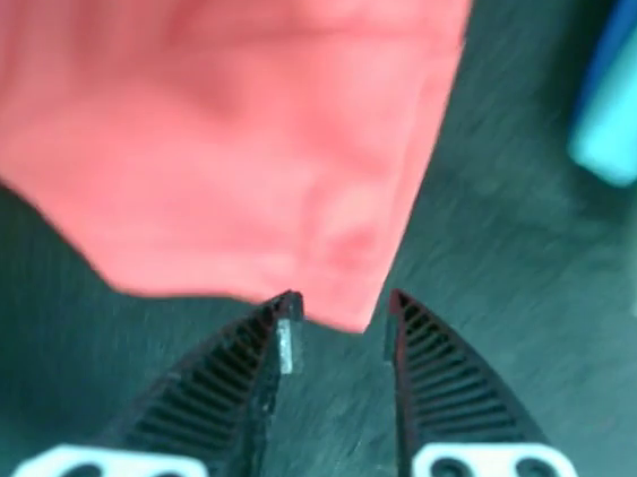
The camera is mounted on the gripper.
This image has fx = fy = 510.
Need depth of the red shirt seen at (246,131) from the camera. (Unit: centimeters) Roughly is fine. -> 18 centimetres
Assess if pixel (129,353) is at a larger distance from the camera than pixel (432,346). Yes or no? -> Yes
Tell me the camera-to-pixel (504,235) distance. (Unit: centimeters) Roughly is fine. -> 19 centimetres
